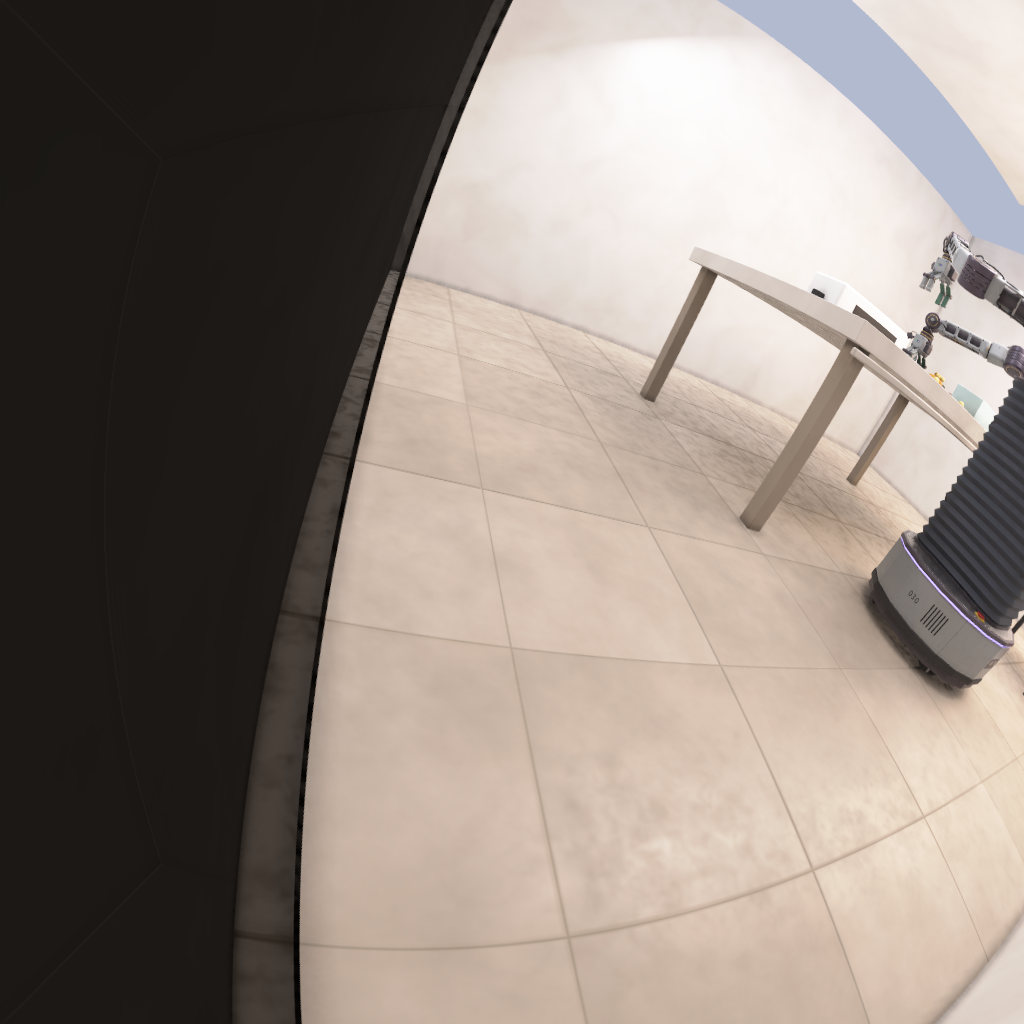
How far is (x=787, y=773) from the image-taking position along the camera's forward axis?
2.490ft

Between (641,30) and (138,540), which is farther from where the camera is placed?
(641,30)

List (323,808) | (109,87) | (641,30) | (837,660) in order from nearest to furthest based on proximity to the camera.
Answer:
1. (109,87)
2. (323,808)
3. (837,660)
4. (641,30)

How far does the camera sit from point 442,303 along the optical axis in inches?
97.67

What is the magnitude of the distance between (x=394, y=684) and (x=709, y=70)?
3514 millimetres

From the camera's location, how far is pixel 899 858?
0.64m

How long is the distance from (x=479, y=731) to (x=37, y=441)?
66.9 centimetres

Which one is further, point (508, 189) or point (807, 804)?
point (508, 189)

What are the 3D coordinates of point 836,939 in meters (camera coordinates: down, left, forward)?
(0.650, -0.493, 0.487)

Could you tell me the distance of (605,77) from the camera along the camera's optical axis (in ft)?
7.17

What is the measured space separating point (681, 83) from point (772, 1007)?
3.72m

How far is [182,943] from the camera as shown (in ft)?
0.53

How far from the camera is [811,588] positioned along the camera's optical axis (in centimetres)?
139.4

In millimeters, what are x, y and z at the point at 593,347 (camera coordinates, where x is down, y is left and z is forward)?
(-946, -469, 2865)

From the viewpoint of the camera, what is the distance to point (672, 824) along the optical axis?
0.62 metres

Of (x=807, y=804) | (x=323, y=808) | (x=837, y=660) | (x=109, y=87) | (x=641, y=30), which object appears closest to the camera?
(x=109, y=87)

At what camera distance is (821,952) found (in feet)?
1.53

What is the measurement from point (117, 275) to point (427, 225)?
118.93 inches

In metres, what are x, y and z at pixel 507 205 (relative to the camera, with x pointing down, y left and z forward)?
(-1.749, 0.026, 2.614)

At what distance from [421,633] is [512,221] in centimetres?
266.9

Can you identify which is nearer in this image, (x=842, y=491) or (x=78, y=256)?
(x=78, y=256)

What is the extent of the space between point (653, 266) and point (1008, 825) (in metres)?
3.27

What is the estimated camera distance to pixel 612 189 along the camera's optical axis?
8.580ft
